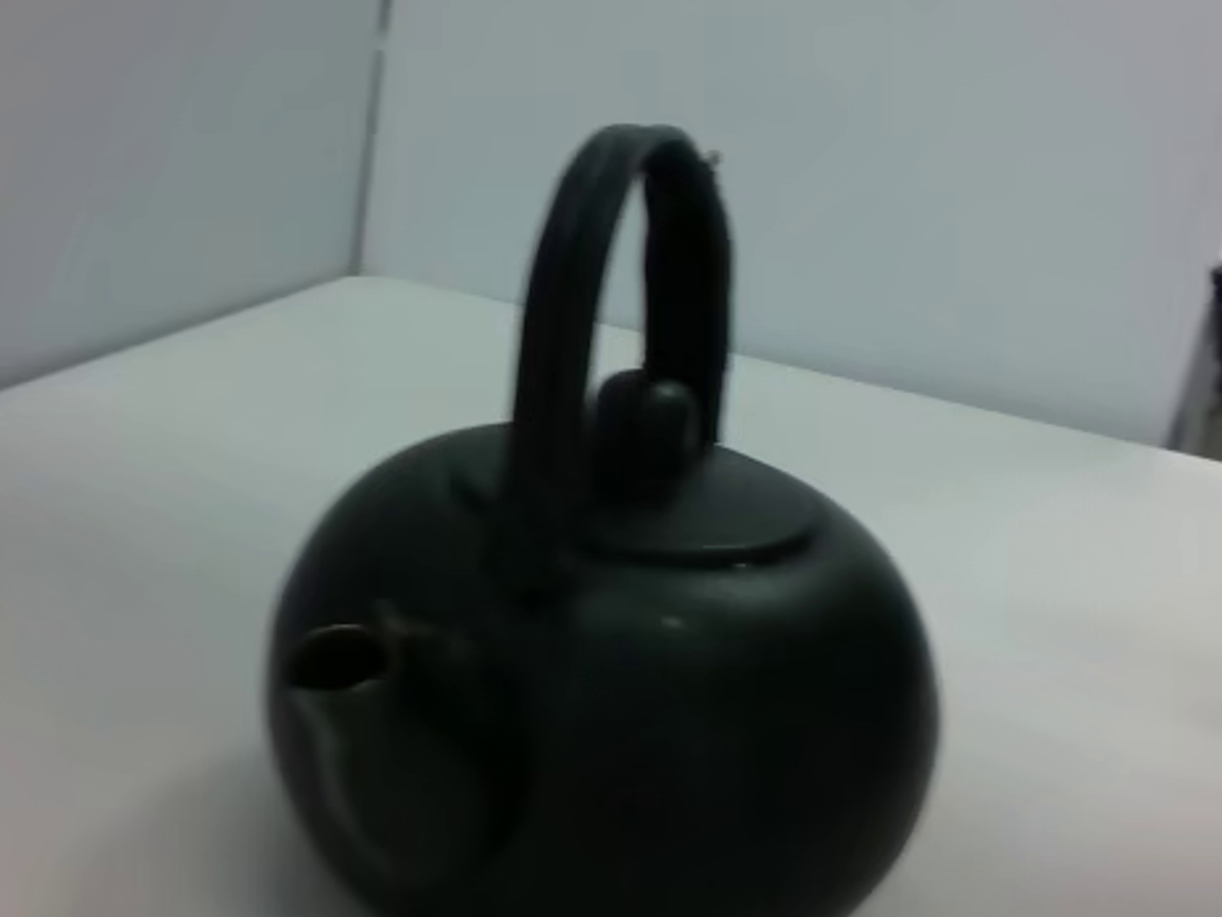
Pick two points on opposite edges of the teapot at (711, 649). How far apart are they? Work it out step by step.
True size ≈ 11.7 cm
Endpoints: (417, 445), (923, 797)
Apparent size = √((923 - 417)² + (797 - 445)²) = 616 px
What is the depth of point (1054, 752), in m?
0.42
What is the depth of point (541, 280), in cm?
27.5
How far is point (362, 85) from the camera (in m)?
0.80
